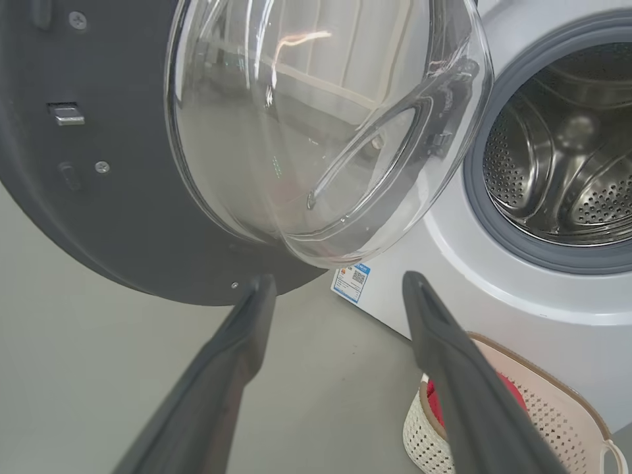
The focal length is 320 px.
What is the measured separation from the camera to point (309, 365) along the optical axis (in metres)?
0.569

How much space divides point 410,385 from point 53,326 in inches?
24.69

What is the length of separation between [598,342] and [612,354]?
2.6 cm

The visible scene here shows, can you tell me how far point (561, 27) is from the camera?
0.370 meters

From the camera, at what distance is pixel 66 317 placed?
0.541 m

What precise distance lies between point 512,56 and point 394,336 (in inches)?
20.87

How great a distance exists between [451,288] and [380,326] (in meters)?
0.174

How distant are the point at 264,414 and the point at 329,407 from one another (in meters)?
0.107

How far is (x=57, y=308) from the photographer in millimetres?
546

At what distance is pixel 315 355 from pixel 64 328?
1.386ft

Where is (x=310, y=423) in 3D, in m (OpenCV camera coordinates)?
(-0.009, 0.297, 0.490)

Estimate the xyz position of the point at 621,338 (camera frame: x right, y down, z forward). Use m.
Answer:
(0.457, 0.151, 0.420)

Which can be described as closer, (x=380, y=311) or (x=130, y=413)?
(x=130, y=413)

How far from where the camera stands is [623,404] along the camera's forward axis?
434 mm

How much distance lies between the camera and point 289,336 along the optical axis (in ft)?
1.988

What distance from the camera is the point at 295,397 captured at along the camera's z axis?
0.520 m

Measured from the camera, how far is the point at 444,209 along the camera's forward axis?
0.549 meters

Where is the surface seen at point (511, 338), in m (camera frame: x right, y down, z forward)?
(0.352, 0.182, 0.535)

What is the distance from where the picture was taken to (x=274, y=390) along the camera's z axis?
523mm
